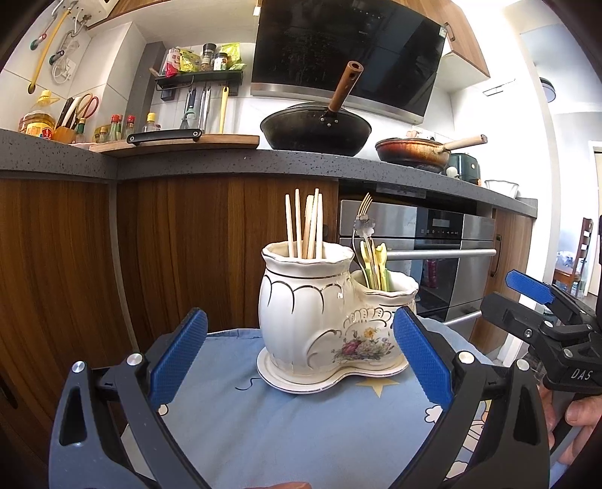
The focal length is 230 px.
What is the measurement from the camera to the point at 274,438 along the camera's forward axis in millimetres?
150

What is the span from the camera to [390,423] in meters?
0.162

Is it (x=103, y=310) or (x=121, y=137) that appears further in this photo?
(x=121, y=137)

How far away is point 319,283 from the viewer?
185 millimetres

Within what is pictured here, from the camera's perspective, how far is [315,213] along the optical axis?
25.5cm

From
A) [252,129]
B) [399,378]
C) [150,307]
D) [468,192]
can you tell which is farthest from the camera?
[252,129]

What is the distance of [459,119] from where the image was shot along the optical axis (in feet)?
3.434

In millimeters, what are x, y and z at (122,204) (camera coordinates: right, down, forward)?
(-361, -87, 369)

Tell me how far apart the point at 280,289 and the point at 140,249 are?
371 millimetres

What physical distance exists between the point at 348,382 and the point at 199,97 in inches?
42.97

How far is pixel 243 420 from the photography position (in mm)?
165

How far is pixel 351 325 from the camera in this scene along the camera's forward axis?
7.88 inches

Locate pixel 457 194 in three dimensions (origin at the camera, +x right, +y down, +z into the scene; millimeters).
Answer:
(414, -135, 486)

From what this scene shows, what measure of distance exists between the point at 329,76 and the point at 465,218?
80.6 cm

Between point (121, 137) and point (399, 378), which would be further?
point (121, 137)

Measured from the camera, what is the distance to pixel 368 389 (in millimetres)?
217

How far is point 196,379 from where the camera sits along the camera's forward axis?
20.6 centimetres

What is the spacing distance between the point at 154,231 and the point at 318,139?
48.1 centimetres

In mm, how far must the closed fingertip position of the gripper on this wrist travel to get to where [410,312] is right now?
63

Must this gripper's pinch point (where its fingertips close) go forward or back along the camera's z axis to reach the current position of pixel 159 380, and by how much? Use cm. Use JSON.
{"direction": "back", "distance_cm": 7.1}

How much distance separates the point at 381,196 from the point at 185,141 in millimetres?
436

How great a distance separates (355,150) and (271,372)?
67.7 centimetres

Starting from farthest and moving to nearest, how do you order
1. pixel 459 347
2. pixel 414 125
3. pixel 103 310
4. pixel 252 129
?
pixel 414 125
pixel 252 129
pixel 103 310
pixel 459 347

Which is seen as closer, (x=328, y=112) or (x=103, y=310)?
(x=103, y=310)

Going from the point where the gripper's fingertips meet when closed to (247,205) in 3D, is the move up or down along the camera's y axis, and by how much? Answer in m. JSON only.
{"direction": "up", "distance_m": 0.112}

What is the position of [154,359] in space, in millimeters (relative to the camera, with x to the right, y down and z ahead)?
(-53, 41, 65)

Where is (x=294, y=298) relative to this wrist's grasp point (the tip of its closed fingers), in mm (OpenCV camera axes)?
(-2, 7, 54)
